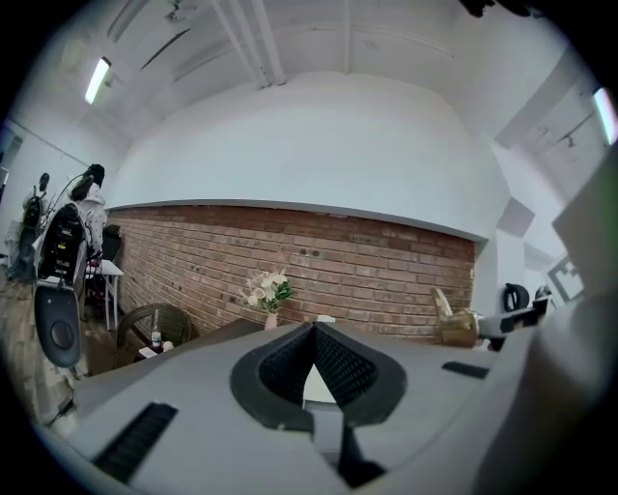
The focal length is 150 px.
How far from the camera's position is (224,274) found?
0.843 meters

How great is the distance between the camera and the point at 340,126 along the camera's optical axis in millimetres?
753

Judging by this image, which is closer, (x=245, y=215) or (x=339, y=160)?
(x=339, y=160)

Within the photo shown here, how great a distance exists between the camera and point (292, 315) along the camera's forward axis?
752 millimetres

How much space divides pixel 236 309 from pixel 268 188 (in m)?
0.740

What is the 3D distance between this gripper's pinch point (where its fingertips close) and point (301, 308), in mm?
702

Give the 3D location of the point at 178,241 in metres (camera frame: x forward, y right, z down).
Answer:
(0.946, -1.079, -0.058)

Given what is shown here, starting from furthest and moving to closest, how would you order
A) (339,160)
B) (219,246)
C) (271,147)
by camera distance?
(219,246) > (271,147) > (339,160)

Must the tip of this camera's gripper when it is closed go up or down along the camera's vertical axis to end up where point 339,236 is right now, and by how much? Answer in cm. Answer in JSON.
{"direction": "up", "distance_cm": 11.9}

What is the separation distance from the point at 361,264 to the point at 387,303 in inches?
10.07

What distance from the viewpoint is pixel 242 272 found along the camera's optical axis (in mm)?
830

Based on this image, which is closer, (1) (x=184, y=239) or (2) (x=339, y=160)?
(2) (x=339, y=160)

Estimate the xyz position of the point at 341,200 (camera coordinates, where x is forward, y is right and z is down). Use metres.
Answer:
(0.679, 0.148, -0.231)

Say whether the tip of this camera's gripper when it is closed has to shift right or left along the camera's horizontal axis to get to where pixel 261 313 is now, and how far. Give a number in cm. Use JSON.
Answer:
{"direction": "left", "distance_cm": 29.2}

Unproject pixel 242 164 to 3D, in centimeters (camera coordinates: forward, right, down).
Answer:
(79.7, -42.7, -52.7)

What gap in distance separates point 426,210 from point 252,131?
121.8 centimetres

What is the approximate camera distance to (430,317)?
0.653 meters

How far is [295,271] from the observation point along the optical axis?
2.600 ft

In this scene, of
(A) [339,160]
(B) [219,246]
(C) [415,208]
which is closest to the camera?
(C) [415,208]

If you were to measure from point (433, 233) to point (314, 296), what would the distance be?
798 millimetres

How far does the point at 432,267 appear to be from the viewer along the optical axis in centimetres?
69.8

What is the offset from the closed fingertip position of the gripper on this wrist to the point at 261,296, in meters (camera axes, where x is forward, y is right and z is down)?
(0.417, -0.197, 0.131)

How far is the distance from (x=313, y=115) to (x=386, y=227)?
0.900m

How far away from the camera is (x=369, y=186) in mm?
671

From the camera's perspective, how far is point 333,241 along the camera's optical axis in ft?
2.604

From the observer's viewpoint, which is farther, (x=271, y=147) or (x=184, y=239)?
(x=184, y=239)

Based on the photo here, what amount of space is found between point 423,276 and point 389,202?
46.0cm
